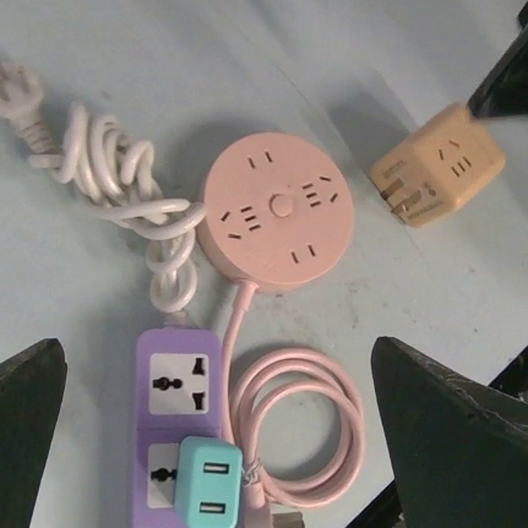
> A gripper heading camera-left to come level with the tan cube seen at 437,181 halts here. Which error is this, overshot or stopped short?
overshot
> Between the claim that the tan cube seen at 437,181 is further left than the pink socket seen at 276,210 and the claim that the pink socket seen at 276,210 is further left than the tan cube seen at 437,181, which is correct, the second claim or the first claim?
the second claim
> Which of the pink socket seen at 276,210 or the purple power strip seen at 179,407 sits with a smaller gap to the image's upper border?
the pink socket
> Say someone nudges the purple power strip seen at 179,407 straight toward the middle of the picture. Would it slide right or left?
right
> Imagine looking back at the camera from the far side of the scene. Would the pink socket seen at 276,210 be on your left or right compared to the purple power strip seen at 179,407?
left
